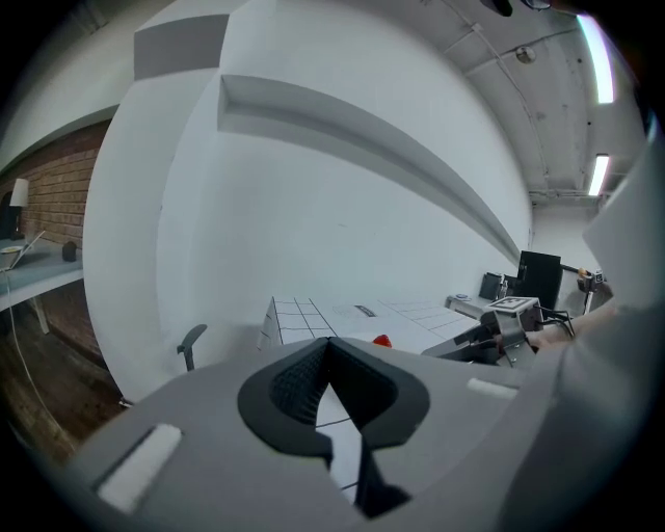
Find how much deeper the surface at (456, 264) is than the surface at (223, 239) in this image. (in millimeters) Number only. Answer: 492
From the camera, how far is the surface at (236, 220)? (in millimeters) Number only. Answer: 515
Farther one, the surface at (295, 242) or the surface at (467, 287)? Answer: surface at (467, 287)
